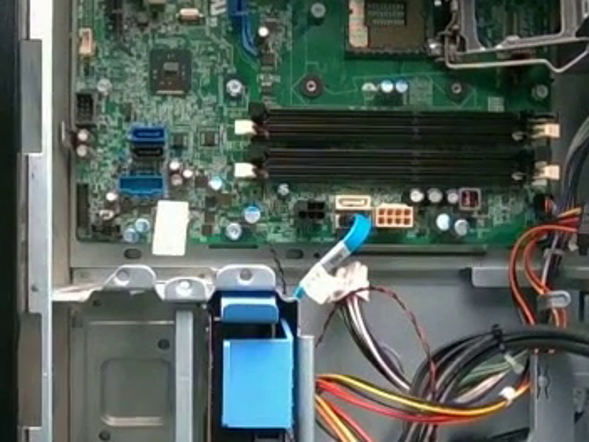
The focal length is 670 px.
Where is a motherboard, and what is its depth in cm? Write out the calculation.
Location: (314, 31)
Endpoints: (78, 47), (556, 47)
Size in the image = 556 - 78 = 478 px
Physical size ≈ 23.7 cm
Distance = focal length * physical size / size in the image = 670 * 23.7 / 478 = 33.2 cm
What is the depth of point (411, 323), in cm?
35.1
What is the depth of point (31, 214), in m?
0.184
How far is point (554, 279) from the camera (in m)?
0.326
